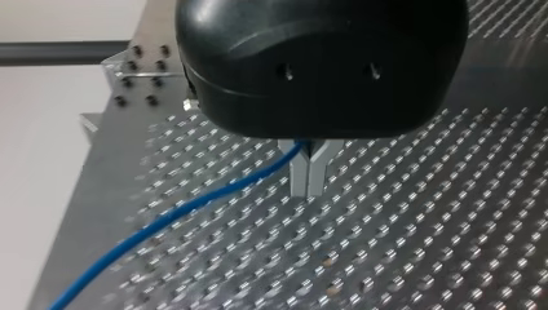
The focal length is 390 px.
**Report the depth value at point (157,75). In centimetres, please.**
Approximately 41.0 cm.

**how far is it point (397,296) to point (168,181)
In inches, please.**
About 7.4 in.

